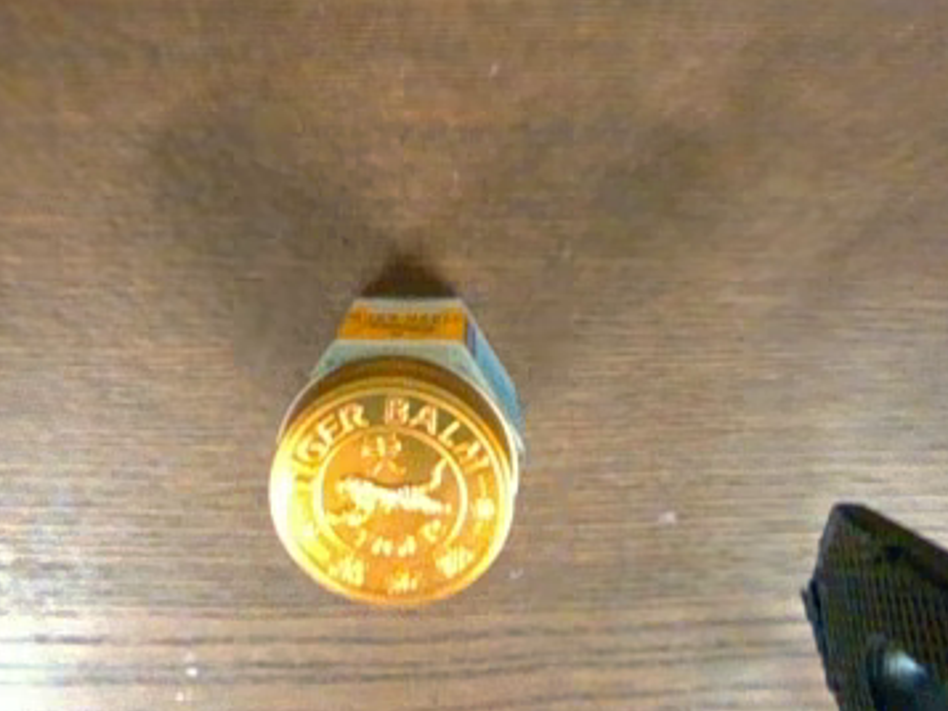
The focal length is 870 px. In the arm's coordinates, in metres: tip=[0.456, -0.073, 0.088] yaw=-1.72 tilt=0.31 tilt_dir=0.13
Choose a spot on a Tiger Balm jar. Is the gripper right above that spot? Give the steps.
Tiger Balm jar: pixel (394, 476)
Going straight down, the gripper lands at: (423, 424)
Gap right in the picture ≈ -0.004 m
Gap up in the picture ≈ -0.009 m
Picture right, in the arm's axes = (cos(yaw), sin(yaw)) = (cos(-1.72), sin(-1.72)) = (-0.149, -0.989)
Picture up, in the arm's axes = (-sin(yaw), cos(yaw)) = (0.989, -0.149)
Move = gap right × picture right + gap up × picture up = -0.004 × (-0.149, -0.989) + (-0.009) × (0.989, -0.149) = (-0.008, 0.005) m
Target = tip + move = (0.456, -0.073) + (-0.008, 0.005) = (0.448, -0.068) m
Distance to move = √((-0.008)² + 0.005²) = 0.009 m
Lined up (within 0.02 m)? 0.009 < 0.02, so yes
